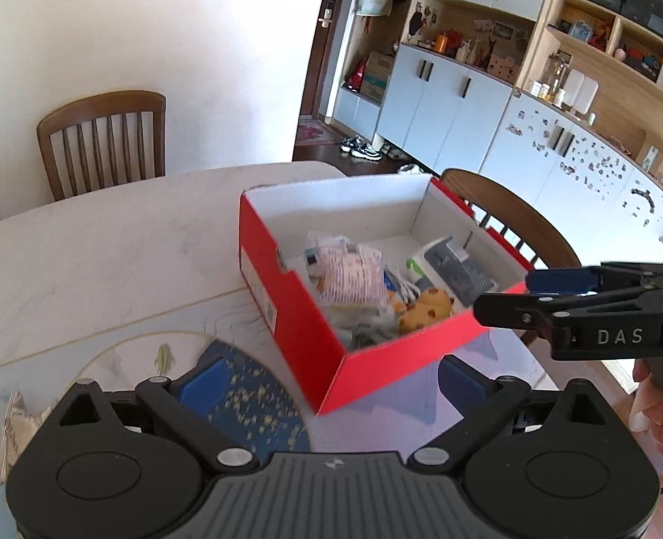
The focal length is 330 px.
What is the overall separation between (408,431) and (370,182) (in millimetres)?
290

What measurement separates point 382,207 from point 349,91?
265.7 cm

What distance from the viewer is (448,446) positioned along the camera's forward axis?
0.06 m

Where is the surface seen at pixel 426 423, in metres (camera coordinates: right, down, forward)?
(0.093, 0.151, 0.296)

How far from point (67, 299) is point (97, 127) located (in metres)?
0.85

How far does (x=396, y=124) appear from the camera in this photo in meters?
2.36

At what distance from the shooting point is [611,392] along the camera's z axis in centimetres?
127.0

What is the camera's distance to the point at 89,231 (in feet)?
1.27

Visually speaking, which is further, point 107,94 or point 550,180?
point 550,180

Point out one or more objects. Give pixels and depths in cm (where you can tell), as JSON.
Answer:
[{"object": "grey tube", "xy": [458, 265], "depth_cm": 38.5}, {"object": "pale marble table", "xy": [90, 258], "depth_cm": 35.5}, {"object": "pink-printed plastic packet", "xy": [351, 275], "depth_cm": 30.3}, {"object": "red cardboard box", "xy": [291, 333], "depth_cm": 28.3}, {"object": "white cable", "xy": [401, 282]}, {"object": "yellow spotted toy", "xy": [425, 311], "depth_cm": 34.0}]

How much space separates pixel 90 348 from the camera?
0.897 feet

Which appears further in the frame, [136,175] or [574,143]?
[574,143]

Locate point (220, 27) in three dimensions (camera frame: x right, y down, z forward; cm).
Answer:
(-36.5, -79.4, 84.4)

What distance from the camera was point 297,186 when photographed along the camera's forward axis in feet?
1.17

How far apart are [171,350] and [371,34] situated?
10.019 feet

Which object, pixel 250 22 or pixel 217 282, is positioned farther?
pixel 250 22

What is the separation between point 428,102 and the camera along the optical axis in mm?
2052

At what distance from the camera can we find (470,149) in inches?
75.16
